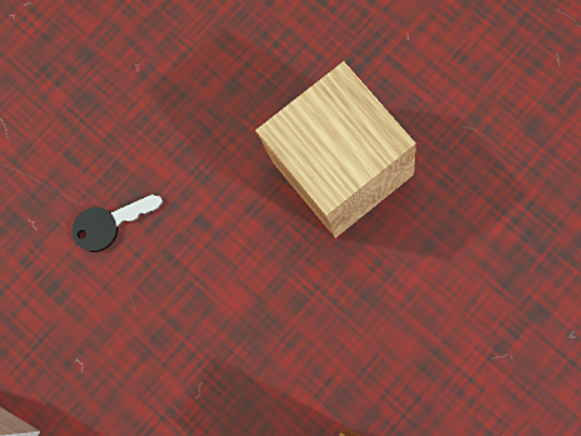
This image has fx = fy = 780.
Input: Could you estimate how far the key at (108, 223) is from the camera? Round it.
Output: It's roughly 34 cm from the lens.
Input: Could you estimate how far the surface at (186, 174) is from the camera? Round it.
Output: It's roughly 34 cm from the lens.
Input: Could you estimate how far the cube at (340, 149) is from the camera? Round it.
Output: It's roughly 29 cm from the lens.
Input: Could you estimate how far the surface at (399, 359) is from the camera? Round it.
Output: It's roughly 31 cm from the lens.
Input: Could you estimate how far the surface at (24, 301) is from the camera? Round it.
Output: It's roughly 34 cm from the lens.
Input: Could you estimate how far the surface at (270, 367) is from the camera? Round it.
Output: It's roughly 32 cm from the lens.
